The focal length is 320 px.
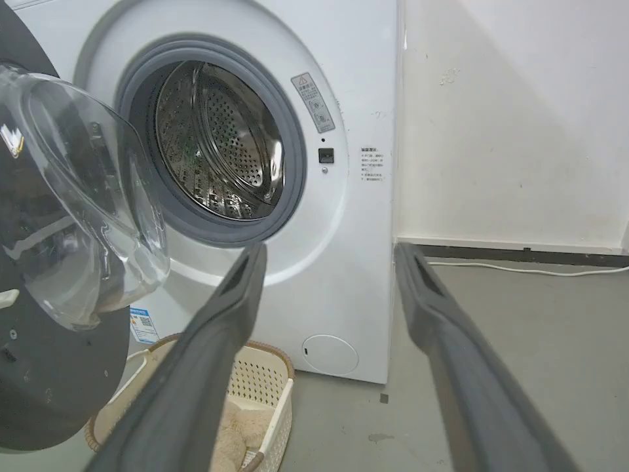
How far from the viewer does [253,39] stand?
1.387 ft

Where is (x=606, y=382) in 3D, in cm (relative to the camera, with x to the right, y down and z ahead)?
(59.5, 29.9, 62.0)

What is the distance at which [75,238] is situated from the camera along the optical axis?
0.304 meters

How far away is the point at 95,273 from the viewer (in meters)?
0.319

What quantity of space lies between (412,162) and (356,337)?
0.588 m

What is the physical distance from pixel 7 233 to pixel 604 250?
1.284m

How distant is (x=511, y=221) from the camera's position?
959mm

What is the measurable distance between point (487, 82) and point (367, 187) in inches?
24.15

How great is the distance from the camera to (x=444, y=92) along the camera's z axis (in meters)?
0.851

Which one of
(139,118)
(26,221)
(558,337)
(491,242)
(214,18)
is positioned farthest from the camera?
(491,242)

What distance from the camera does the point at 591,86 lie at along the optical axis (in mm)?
751

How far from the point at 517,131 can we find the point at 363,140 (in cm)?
65.7

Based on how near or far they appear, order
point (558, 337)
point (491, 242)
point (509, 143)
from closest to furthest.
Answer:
point (558, 337)
point (509, 143)
point (491, 242)

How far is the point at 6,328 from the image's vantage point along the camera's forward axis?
0.230 m

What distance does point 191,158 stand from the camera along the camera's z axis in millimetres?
723

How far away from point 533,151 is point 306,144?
0.728m

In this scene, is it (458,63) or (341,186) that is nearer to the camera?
(341,186)

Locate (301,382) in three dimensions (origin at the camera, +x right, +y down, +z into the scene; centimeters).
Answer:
(-2.9, 31.8, 70.3)

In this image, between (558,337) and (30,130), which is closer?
(30,130)

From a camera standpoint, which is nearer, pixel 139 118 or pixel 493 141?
pixel 139 118

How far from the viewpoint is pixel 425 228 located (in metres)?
1.046

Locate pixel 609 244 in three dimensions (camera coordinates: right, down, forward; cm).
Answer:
(87.4, 2.6, 91.0)

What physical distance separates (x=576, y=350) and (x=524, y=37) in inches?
29.44
